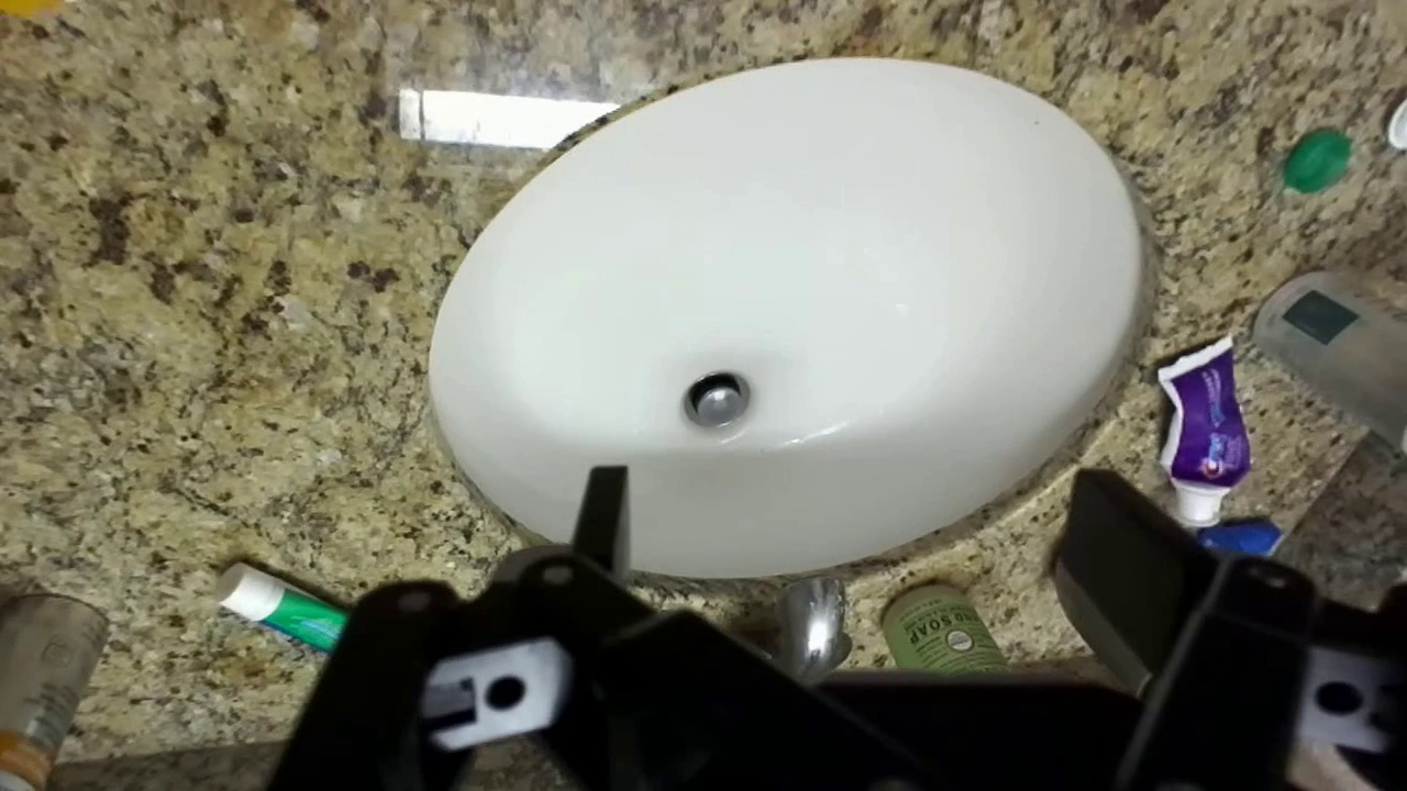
Q: How broad is the drain located at column 716, row 399? Report lengths in m.
A: 0.035
